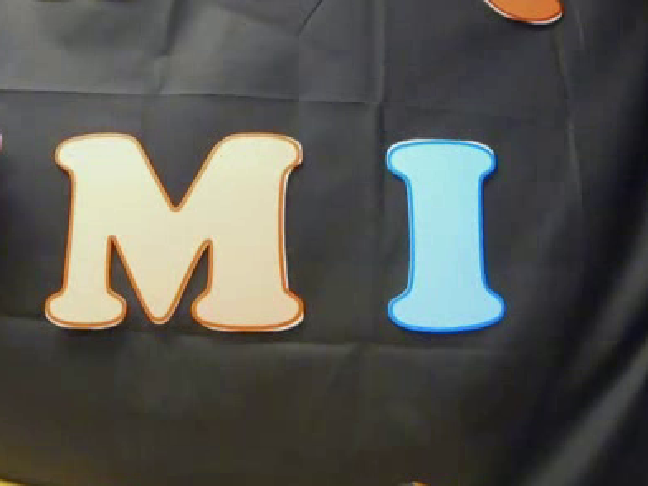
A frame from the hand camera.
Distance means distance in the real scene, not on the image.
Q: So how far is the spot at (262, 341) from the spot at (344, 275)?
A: Approximately 159 mm
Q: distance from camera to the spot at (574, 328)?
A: Approximately 797 mm
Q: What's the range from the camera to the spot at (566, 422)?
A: Approximately 808 mm
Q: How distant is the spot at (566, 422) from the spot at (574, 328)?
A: Approximately 195 mm
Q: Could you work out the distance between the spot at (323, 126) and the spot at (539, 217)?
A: Approximately 381 mm
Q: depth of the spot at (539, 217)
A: Approximately 803 mm
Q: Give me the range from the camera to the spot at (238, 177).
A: Approximately 755 mm
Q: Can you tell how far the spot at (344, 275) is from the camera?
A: Approximately 753 mm
